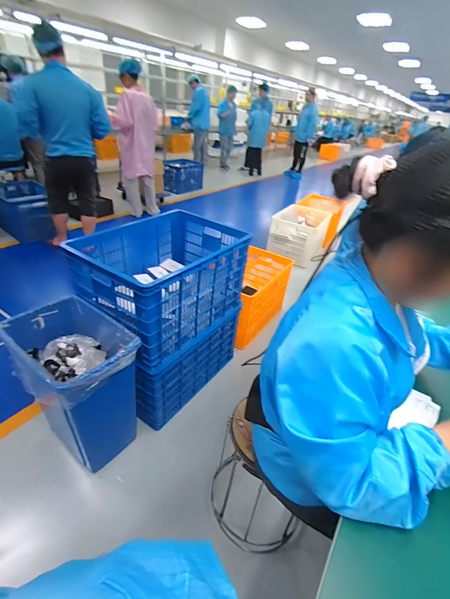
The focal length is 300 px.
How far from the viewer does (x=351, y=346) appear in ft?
1.439

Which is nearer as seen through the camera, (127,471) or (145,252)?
(127,471)

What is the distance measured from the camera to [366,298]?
49.0cm

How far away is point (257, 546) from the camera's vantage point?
1.000 meters

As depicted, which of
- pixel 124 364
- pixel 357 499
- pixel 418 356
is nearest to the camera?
pixel 357 499

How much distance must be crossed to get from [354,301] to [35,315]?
3.659 feet

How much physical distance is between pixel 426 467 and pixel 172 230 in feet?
4.506

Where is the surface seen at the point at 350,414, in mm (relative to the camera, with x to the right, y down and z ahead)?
(188, 173, 440)

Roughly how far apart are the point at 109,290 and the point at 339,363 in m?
0.930

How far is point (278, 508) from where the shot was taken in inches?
40.96

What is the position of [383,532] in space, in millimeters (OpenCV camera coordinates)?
(258, 380, 471)

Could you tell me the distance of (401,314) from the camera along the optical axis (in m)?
0.605

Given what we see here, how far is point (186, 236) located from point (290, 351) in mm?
1244

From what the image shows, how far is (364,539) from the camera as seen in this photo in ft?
1.507

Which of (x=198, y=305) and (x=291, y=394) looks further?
(x=198, y=305)

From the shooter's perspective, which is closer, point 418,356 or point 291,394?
point 291,394

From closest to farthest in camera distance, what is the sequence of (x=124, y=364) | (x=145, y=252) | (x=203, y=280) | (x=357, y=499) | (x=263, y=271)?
1. (x=357, y=499)
2. (x=124, y=364)
3. (x=203, y=280)
4. (x=145, y=252)
5. (x=263, y=271)

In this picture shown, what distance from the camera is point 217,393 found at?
1.542 metres

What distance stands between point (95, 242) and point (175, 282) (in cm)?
42.8

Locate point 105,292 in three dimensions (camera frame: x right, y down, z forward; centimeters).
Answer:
(-45.2, -2.6, 113.1)

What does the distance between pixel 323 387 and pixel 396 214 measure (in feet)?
0.895

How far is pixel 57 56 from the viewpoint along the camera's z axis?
1.829 metres

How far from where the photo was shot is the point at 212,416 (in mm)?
1488
